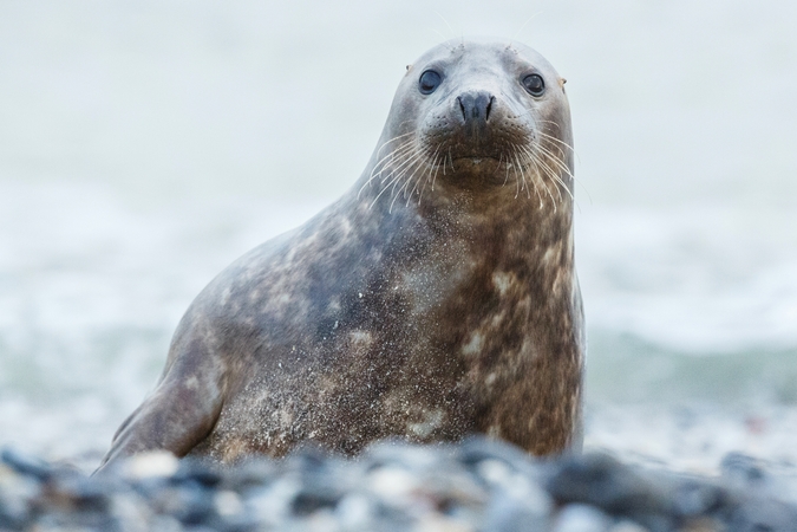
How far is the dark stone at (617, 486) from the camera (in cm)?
1148.3
